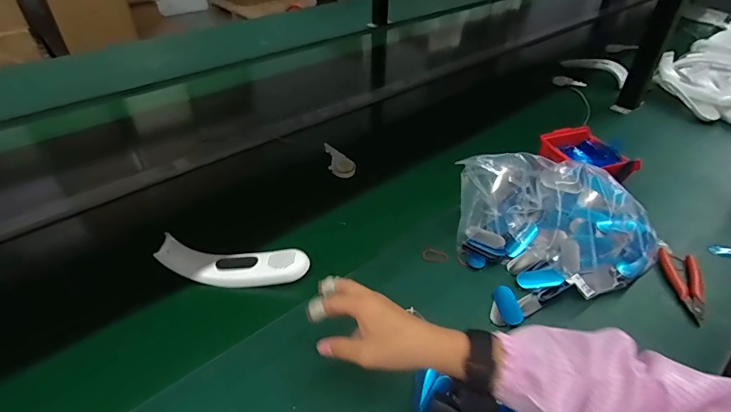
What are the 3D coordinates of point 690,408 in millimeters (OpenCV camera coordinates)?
(235, 146, 298)

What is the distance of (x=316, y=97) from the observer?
111.25 inches

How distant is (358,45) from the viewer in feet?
7.771

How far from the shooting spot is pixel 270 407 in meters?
0.505

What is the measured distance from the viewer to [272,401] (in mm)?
506

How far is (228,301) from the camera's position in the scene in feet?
2.369

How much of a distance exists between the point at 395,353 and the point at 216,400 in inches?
10.55

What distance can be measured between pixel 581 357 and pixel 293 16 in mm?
2322

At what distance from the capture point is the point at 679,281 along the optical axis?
0.556 meters

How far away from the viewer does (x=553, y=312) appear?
533mm

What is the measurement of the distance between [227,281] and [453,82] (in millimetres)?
1343

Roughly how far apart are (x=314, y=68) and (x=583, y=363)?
2530 mm

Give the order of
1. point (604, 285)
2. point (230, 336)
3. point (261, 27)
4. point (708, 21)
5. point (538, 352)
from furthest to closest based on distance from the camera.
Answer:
point (261, 27)
point (708, 21)
point (230, 336)
point (604, 285)
point (538, 352)

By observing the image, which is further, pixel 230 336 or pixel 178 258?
pixel 230 336

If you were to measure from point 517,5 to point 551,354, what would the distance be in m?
2.650

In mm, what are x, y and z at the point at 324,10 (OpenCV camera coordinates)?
(-213, -1011, 2139)

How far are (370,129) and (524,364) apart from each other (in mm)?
1571

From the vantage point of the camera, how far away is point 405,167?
1944 millimetres

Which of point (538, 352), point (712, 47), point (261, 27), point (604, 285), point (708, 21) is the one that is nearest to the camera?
point (538, 352)

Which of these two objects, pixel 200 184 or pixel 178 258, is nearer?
pixel 178 258

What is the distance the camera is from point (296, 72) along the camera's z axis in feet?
8.871

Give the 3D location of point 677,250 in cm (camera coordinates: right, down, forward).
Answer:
(47.1, 6.8, 62.2)

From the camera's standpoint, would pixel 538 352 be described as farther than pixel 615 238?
No
